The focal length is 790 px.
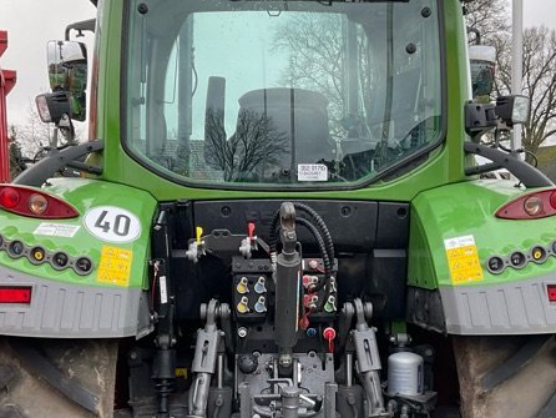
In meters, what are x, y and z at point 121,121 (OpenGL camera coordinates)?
(-0.60, 0.33, -3.10)

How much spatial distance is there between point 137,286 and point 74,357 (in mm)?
303

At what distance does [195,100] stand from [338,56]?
1.95 ft

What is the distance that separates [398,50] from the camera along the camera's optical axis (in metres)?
3.22

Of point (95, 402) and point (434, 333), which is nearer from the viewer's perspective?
point (95, 402)

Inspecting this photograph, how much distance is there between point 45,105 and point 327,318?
165cm

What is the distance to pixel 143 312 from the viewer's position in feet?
8.97

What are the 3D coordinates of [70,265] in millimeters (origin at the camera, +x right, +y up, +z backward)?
(-660, -180, -2521)

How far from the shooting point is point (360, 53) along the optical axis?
3.21 metres

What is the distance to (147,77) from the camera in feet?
10.4

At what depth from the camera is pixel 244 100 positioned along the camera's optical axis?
3126 millimetres

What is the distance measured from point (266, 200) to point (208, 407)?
82 centimetres

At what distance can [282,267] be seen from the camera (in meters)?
2.62

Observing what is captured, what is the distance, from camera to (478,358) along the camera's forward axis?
2.52 metres

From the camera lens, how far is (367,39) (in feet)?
10.6

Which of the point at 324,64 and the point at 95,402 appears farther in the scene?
the point at 324,64

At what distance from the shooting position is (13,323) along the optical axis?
2379 mm

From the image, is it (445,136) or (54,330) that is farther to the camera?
(445,136)

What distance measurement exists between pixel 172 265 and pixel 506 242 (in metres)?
1.30

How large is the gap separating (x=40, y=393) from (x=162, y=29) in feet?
4.96

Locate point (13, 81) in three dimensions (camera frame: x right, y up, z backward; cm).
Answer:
(-254, 121, -776)
